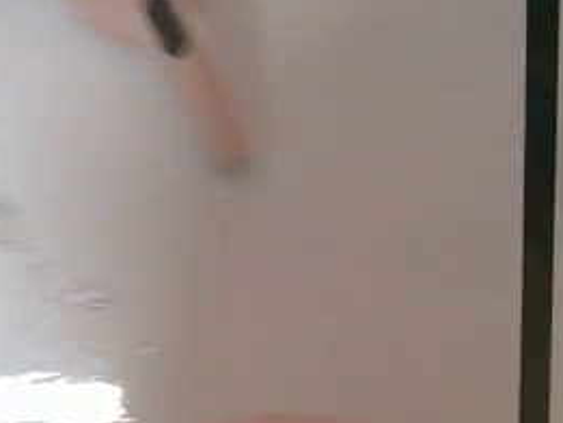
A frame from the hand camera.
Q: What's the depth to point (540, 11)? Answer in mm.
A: 105 mm
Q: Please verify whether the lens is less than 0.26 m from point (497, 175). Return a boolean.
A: True
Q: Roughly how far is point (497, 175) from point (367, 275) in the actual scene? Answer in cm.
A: 2 cm
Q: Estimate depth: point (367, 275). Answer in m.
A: 0.11 m
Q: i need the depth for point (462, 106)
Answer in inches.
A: 4 in
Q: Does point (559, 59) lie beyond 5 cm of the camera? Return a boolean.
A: True
